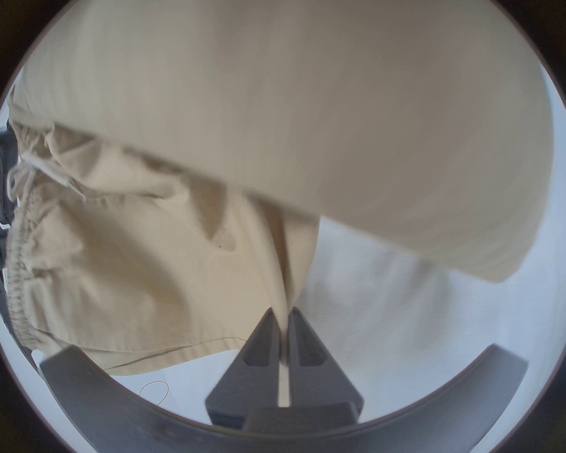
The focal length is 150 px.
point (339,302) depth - 11.1 centimetres
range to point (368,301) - 10.5 centimetres
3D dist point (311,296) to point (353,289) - 3.5 centimetres
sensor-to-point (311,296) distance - 12.1 centimetres
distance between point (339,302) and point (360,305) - 1.7 centimetres
